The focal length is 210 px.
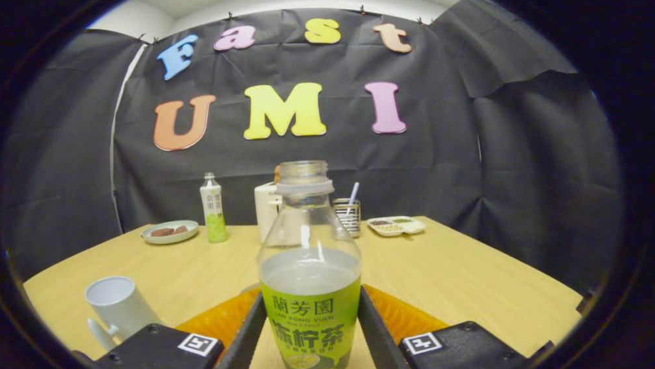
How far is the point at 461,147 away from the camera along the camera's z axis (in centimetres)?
70.9

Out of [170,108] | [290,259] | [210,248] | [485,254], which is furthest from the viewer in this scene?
[170,108]

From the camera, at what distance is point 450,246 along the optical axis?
395mm

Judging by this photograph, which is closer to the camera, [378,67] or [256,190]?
[256,190]

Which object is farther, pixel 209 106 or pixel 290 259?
pixel 209 106

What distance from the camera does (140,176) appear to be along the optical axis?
2.108 feet

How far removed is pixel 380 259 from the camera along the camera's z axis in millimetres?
371

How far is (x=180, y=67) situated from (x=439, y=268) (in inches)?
50.14

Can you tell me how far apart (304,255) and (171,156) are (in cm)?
84.4

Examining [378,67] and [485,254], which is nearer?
[485,254]

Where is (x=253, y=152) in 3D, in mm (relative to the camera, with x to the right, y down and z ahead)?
(-256, -132, 704)

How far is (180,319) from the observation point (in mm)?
157

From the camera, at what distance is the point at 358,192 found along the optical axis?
2.395 ft

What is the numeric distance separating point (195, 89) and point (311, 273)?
3.143ft

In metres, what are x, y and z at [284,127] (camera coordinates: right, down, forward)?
(-0.151, -0.237, 0.717)

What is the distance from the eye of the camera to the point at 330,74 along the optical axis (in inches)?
28.73

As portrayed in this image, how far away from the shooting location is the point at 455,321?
15.7 cm

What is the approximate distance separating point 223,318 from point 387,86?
890 mm

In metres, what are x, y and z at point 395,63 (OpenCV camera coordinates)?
(0.297, -0.604, 0.721)

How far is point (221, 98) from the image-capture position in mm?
691

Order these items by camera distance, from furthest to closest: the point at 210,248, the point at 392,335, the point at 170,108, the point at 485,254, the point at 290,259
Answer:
1. the point at 170,108
2. the point at 210,248
3. the point at 485,254
4. the point at 290,259
5. the point at 392,335

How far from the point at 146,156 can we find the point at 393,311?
101.4 centimetres

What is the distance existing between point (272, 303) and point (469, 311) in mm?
248
